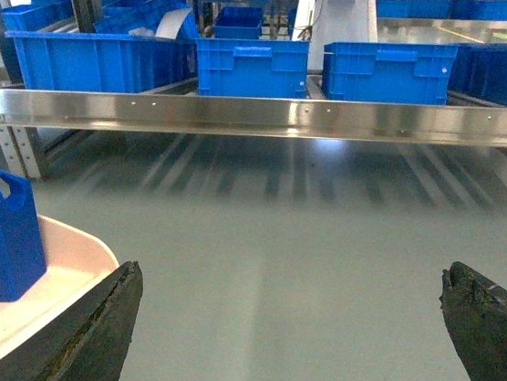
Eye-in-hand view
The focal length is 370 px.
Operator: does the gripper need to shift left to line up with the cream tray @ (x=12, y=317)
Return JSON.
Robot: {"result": true}
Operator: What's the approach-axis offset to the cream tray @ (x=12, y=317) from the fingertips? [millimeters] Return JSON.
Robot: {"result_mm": 78}
